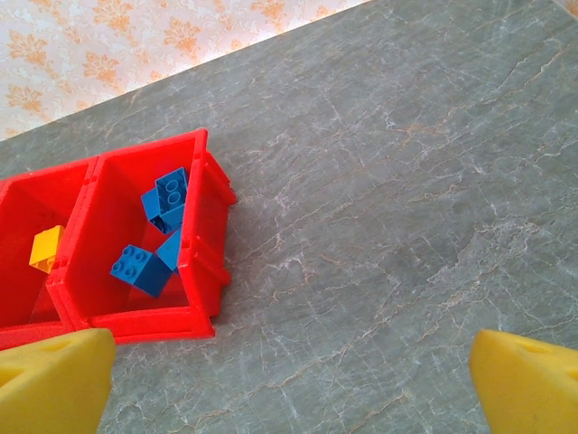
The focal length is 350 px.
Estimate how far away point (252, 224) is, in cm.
35.7
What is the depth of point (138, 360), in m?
0.315
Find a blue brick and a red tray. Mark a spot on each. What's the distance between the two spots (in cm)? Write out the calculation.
Blue brick: at (137, 267), depth ≈ 31.6 cm
Red tray: at (88, 196), depth ≈ 32.4 cm
Offset in the image plane ≈ 8.0 cm
Depth offset = 32.4 - 31.6 = 0.8 cm
Distance = sqrt(offset in the image plane^2 + depth offset^2) = sqrt(8.0^2 + 0.8^2) = 8.0 cm
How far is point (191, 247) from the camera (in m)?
0.263
